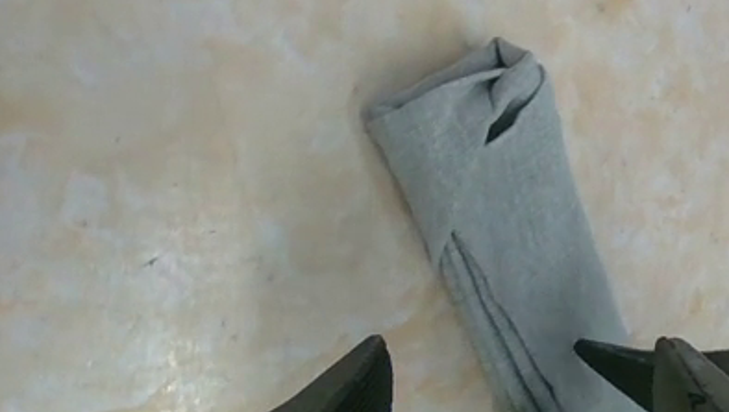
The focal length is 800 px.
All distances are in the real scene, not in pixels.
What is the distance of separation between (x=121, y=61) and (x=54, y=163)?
0.038 metres

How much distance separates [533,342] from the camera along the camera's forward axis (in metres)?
0.390

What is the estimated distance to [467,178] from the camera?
0.354m

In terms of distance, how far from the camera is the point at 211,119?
0.953ft

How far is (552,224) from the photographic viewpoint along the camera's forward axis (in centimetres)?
39.2

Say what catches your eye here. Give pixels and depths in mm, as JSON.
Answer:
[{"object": "narrow grey case", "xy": [513, 209], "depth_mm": 375}]

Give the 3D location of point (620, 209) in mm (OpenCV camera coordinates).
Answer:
(144, 2, 432)

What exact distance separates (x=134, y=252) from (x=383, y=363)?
15.4 centimetres

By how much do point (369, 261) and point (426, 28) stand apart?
0.332ft

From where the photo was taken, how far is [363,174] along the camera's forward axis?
1.078ft

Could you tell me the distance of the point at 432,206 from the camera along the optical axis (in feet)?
1.126

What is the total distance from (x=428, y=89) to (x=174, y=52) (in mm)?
102

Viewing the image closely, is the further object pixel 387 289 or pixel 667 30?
pixel 667 30

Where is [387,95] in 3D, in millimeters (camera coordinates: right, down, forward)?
(11, -45, 333)

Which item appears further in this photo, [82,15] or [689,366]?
[82,15]

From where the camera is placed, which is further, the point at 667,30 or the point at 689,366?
the point at 667,30

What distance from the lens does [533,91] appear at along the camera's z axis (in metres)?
0.370

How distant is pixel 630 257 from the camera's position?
43.9 centimetres
